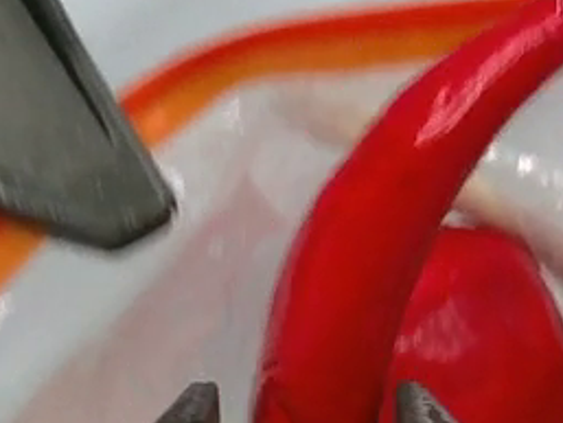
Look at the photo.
How far apart are the spot at x=270, y=386 and the spot at x=307, y=393 in real space, point to point? Give it in mm.
Answer: 7 millimetres.
What's the depth to the spot at x=270, y=386?
1: 92 millimetres
2: 62 millimetres
3: 136 millimetres
4: 42 millimetres
Answer: 3: 136 millimetres
What's the camera's distance to the spot at x=461, y=101?
1: 69 millimetres
2: 130 millimetres
Answer: 2: 130 millimetres
Which one is less deep in the scene, the spot at x=334, y=244 or the spot at x=198, y=207?
1: the spot at x=198, y=207
2: the spot at x=334, y=244
Answer: 2: the spot at x=334, y=244
Tell me the distance from the camera to the spot at x=417, y=220.
1: 92 millimetres
2: 133 millimetres
Answer: 2: 133 millimetres
Which sits in front relative to the camera, the spot at x=307, y=393 or the spot at x=156, y=395?
1: the spot at x=156, y=395
2: the spot at x=307, y=393
Answer: 2: the spot at x=307, y=393
Tell me the distance between the spot at x=198, y=207 and the spot at x=156, y=395.
1: 26 millimetres
2: 172 millimetres
3: 92 millimetres
4: 49 millimetres
Answer: 3: 92 millimetres
Between the spot at x=417, y=220 and the spot at x=334, y=244, what's the distance? Give it in mm.
Answer: 13 millimetres.
